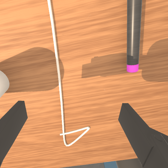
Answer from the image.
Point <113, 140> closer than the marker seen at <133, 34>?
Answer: no
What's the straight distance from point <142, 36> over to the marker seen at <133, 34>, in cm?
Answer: Approximately 2.6cm.
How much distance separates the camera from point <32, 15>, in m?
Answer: Looks like 0.134m.
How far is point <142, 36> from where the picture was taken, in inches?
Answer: I'd estimate 6.2in.
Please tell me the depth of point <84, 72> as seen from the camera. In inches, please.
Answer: Close to 6.8in.
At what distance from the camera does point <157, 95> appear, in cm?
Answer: Close to 20.3cm.
